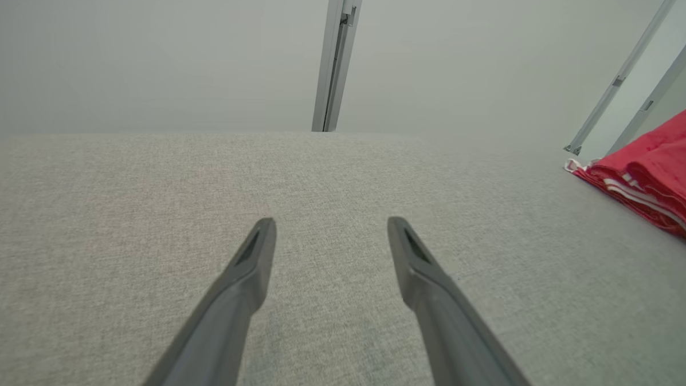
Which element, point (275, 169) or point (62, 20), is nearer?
point (275, 169)

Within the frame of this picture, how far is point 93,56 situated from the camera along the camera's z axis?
1.487 ft

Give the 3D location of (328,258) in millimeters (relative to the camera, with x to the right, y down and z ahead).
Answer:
(-9, 41, 173)

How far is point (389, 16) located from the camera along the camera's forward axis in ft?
1.985

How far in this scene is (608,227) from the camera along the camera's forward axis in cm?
27.9

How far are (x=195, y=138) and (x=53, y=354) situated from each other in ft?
0.757

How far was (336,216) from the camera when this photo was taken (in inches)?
8.27

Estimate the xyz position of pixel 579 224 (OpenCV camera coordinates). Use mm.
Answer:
(232, 30, 269)

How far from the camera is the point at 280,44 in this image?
55.3cm

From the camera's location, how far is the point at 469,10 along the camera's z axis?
0.650 metres

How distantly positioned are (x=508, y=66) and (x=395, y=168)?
2.282 ft

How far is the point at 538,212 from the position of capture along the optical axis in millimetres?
270

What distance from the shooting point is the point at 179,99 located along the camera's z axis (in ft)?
1.778

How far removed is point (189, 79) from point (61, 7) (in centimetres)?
20.2

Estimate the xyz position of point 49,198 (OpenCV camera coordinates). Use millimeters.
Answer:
(-198, 3, 178)

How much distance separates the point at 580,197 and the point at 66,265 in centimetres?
47.2

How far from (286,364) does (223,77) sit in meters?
0.565

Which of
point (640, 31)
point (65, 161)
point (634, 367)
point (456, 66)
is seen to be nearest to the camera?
point (634, 367)

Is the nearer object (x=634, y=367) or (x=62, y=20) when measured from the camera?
(x=634, y=367)

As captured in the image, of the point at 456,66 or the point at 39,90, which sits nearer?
the point at 39,90

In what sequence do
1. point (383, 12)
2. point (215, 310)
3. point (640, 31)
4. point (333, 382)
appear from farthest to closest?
point (640, 31) > point (383, 12) > point (333, 382) > point (215, 310)

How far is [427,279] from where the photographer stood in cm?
7.4

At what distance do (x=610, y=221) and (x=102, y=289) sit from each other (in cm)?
43.9
